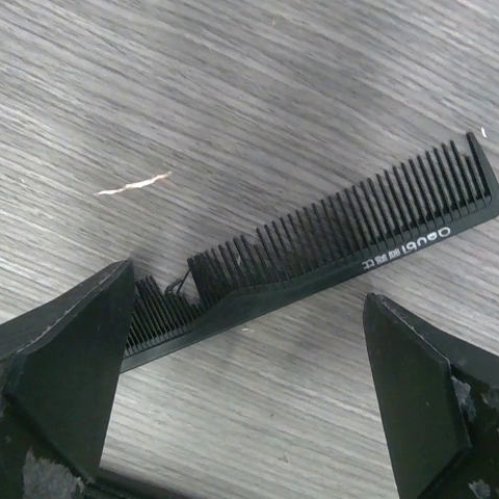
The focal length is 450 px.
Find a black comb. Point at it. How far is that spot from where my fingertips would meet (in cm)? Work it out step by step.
Where the fingertips would meet: at (252, 302), depth ≈ 14.9 cm
Black comb: at (435, 197), depth ≈ 14.7 cm
Forward = object depth - fingertip depth = 14.7 - 14.9 = -0.2 cm
Right of the fingertips ≈ 6.0 cm
Down from the fingertips ≈ -3.5 cm
Total distance = √(forward² + right² + down²) = √((-0.2)² + 6.0² + (-3.5)²) = 6.9 cm
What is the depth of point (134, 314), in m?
0.150
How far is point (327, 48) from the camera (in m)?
0.137
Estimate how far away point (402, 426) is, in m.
0.109
